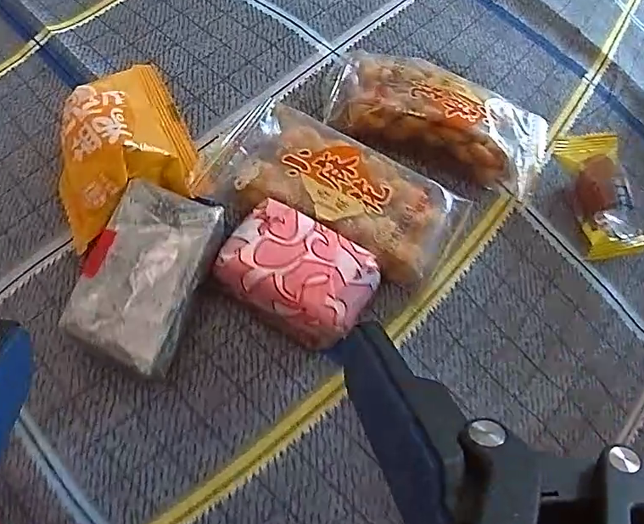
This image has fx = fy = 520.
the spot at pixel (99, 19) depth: 23.6 cm
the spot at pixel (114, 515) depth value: 15.3 cm
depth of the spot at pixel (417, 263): 18.5 cm
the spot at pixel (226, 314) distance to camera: 18.7 cm
